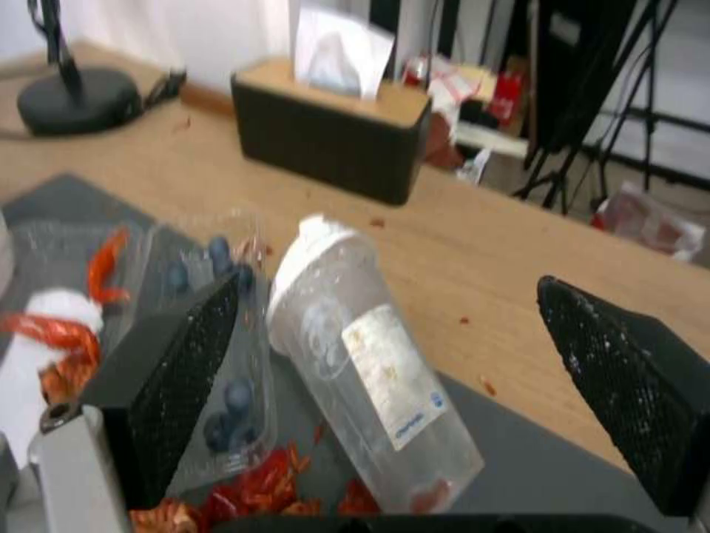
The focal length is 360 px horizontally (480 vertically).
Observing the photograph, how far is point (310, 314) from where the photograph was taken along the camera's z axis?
7.85 inches

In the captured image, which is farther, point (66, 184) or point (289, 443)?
point (66, 184)

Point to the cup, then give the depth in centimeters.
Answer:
[377, 370], 19.0 centimeters

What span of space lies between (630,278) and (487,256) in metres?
0.139

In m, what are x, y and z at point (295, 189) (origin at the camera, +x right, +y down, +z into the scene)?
(-0.068, -0.064, 0.405)

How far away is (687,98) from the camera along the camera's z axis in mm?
1862

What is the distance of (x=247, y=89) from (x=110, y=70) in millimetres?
276

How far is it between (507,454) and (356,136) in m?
0.265

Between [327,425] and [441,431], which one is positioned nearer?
[441,431]

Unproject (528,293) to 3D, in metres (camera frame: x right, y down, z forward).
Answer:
(0.157, 0.019, 0.327)

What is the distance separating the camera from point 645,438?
7.8 cm

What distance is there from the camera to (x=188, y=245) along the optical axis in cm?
32.8

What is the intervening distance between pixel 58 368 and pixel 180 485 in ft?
0.351

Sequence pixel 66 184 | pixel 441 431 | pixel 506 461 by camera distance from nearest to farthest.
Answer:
pixel 441 431 → pixel 506 461 → pixel 66 184

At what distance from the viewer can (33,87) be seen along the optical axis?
48.4cm

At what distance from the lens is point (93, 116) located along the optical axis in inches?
17.69

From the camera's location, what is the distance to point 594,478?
0.756 feet

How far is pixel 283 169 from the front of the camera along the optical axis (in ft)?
1.393
